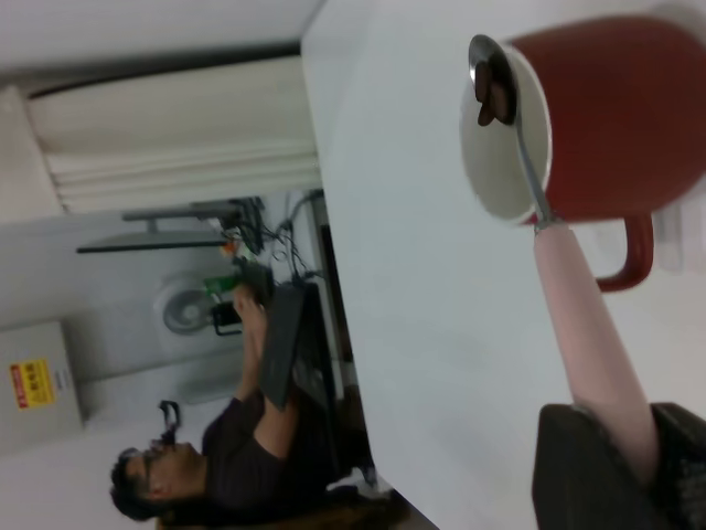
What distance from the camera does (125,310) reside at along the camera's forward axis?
2.939 meters

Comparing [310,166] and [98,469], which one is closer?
[310,166]

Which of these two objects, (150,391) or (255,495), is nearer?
(255,495)

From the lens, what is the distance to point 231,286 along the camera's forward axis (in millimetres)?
2439

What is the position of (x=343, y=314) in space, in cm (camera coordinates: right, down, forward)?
(-0.8, 8.4, 131.5)

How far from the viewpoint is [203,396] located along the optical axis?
3.050 m

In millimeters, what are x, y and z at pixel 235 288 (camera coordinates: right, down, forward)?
(-377, 59, 2257)

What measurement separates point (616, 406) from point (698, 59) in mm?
216

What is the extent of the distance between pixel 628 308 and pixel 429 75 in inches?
10.36

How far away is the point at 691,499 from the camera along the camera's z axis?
0.108 m

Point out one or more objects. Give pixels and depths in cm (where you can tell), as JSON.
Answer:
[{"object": "spoon", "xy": [574, 298]}, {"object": "person", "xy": [221, 464], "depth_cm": 187.1}]

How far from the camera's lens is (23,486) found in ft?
9.222

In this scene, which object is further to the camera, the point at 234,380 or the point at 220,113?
the point at 234,380

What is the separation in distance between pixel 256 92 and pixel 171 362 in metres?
2.366

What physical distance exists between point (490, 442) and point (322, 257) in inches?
31.70

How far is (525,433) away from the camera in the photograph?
49.7 centimetres

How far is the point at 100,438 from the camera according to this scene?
9.596 ft

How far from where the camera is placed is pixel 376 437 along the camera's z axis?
88.3 cm
